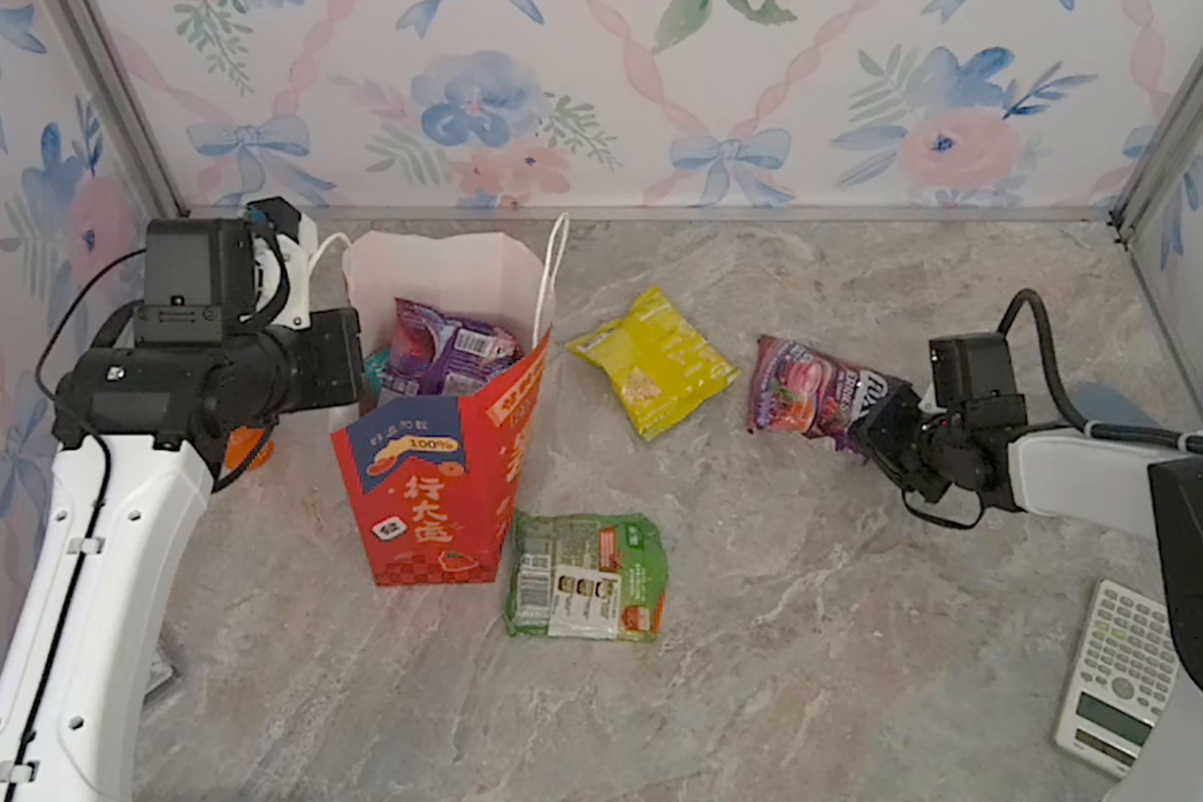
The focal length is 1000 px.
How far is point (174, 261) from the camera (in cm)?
56.4
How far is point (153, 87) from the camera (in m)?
1.123
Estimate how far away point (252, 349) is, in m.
0.619
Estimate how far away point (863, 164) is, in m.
1.223
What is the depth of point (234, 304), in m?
0.590
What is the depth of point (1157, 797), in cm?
61.9
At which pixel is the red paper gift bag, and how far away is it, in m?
(430, 476), 0.816 m
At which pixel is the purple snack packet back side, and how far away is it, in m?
(432, 355), 0.869 m
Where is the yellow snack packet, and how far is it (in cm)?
(659, 366), 106.0 cm
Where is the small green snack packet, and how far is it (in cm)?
(602, 576), 93.4 cm
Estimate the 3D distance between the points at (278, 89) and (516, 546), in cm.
58.4
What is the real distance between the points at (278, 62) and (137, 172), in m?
0.228
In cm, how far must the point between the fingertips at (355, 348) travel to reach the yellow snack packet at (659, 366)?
37.7
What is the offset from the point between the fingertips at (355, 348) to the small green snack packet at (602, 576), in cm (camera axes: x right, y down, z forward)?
19.4, 21.7, 15.0
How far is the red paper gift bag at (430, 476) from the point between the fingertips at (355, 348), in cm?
12.2
